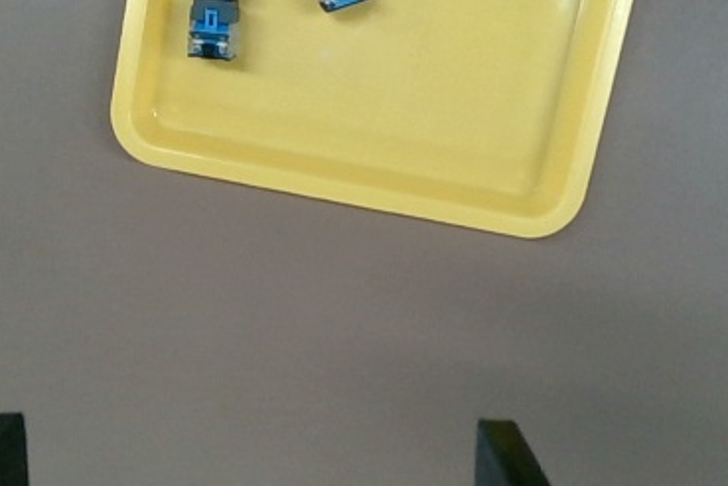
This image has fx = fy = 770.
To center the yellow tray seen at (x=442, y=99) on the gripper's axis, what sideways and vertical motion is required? Right by 11.0 centimetres, up by 5.6 centimetres
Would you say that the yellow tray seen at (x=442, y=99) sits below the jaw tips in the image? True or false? False
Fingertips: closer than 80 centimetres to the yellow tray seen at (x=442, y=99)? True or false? True
